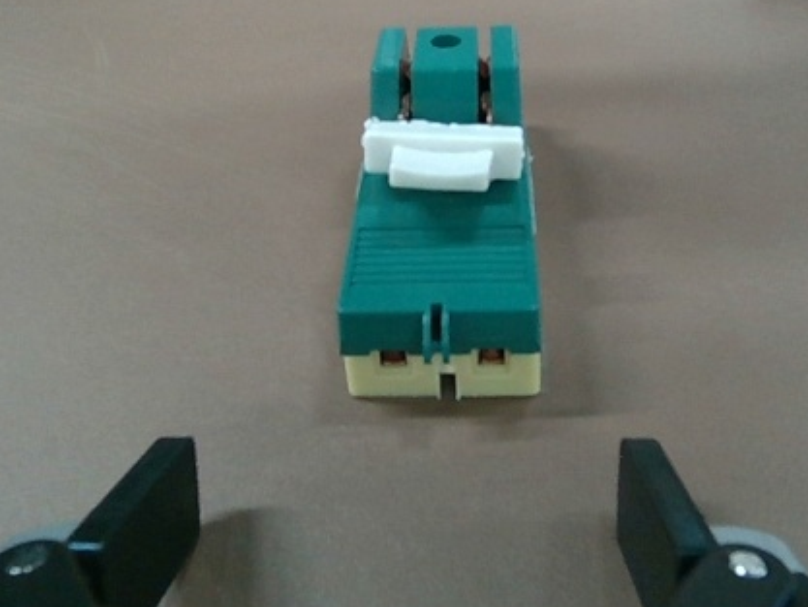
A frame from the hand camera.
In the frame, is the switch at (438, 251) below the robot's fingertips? no
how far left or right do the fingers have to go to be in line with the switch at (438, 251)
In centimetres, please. right 0.7
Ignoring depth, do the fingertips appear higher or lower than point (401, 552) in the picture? higher
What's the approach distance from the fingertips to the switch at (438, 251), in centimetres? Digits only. 0.9
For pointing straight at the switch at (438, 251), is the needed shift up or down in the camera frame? up
